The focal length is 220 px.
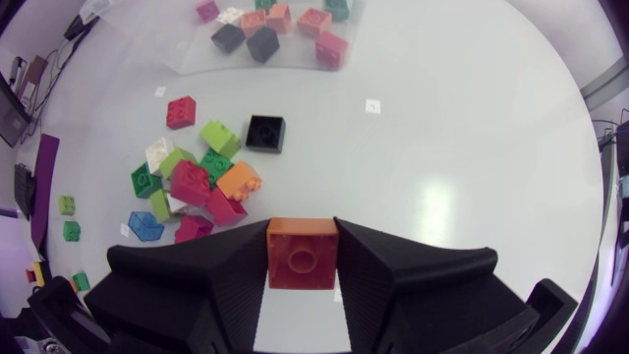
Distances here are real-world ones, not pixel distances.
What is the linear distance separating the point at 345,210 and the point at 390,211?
4.4 centimetres

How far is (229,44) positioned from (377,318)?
241mm

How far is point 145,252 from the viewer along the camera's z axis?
0.04 m

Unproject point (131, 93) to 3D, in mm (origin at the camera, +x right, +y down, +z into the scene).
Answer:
(-279, -115, 264)

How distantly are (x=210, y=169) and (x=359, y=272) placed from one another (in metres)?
0.18

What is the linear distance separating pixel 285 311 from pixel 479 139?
0.945ft

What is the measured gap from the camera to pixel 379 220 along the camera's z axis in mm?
200

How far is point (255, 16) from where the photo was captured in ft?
0.50

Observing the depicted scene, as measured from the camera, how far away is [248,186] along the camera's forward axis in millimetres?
189

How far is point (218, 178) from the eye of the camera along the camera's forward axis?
0.20m

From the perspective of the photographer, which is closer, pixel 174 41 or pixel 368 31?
pixel 174 41

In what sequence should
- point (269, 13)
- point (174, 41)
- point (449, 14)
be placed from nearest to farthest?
point (269, 13) < point (174, 41) < point (449, 14)

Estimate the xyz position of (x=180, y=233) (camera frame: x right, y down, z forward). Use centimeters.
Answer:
(-11.8, 6.4, 18.0)

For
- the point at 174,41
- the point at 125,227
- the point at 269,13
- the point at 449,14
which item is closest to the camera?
the point at 269,13

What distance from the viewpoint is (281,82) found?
0.783 ft

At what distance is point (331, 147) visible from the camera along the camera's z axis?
8.59 inches

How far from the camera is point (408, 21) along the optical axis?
249 millimetres

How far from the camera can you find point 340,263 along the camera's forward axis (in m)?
0.09

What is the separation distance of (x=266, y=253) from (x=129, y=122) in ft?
1.02

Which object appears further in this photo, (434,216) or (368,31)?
(368,31)

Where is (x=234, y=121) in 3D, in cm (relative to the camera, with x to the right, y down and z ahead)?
(-7.8, -4.9, 23.3)

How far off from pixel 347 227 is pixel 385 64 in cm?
22.4

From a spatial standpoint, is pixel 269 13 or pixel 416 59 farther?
pixel 416 59
